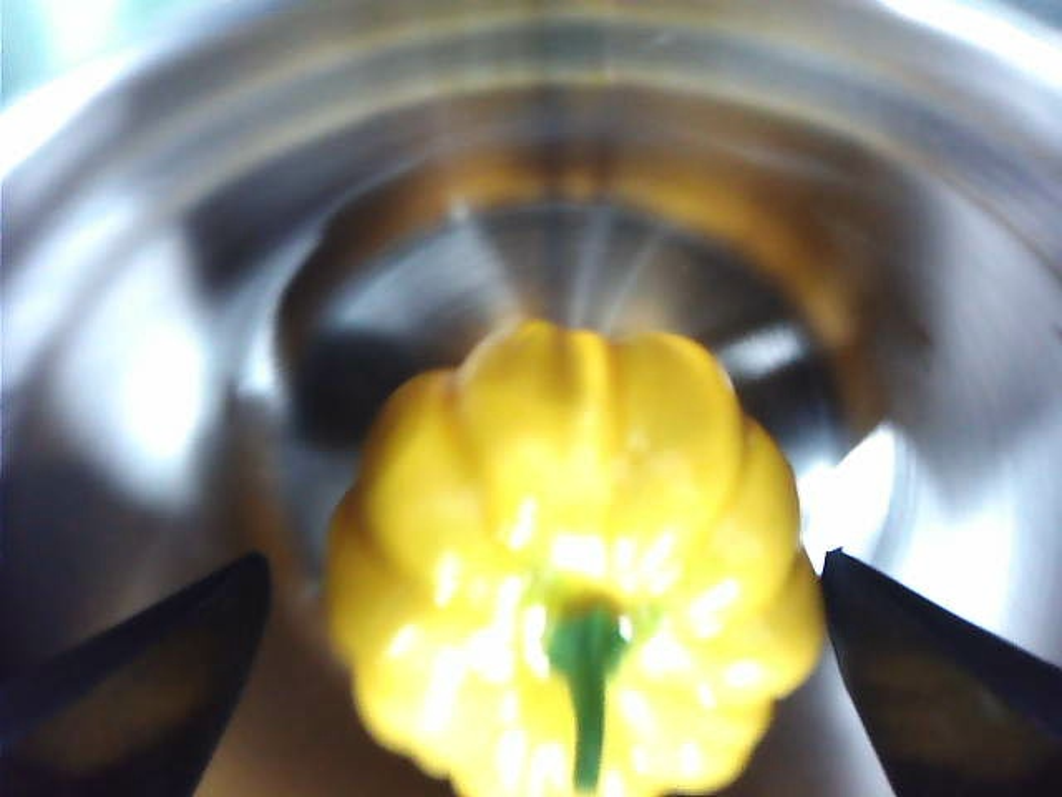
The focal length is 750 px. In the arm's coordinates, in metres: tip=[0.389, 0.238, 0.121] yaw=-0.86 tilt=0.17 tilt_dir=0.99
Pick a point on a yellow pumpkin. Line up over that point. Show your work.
Yellow pumpkin: pixel (573, 650)
Going straight down, the gripper lands at: (550, 576)
Error right in the picture ≈ 0.004 m
Error up in the picture ≈ 0.002 m
Picture right, in the arm's axes = (cos(yaw), sin(yaw)) = (cos(-0.86), sin(-0.86)) = (0.652, -0.758)
Picture up, in the arm's axes = (-sin(yaw), cos(yaw)) = (0.758, 0.652)
Move = error right * picture right + error up * picture up = 0.004 * (0.652, -0.758) + 0.002 * (0.758, 0.652) = (0.004, -0.002) m
New position = tip + move = (0.389, 0.238) + (0.004, -0.002) = (0.393, 0.236) m
Length of the move = sqrt(0.004^2 + (-0.002)^2) = 0.004 m
Lined up already (within 0.02 m)? 0.004 < 0.02, so yes
